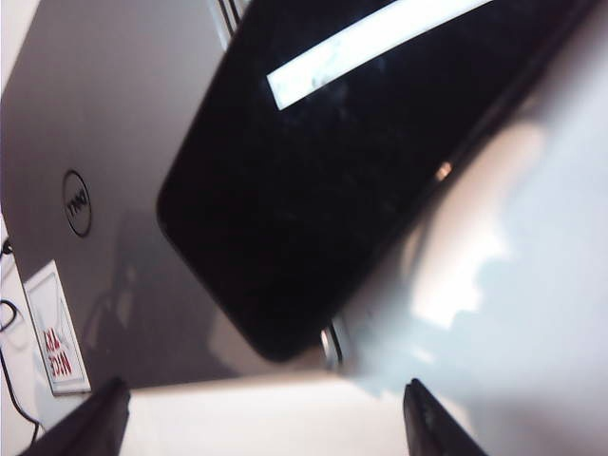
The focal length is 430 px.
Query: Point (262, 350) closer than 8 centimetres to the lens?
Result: No
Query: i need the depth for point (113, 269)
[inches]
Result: Depth: 9.5 inches.
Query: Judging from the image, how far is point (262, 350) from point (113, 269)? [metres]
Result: Around 0.134 metres, point to point.
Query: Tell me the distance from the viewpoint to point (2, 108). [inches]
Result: Its depth is about 12.7 inches.
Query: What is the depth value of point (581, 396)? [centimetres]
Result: Estimated at 11.0 centimetres.
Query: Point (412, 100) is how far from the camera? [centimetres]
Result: That's 11.1 centimetres.
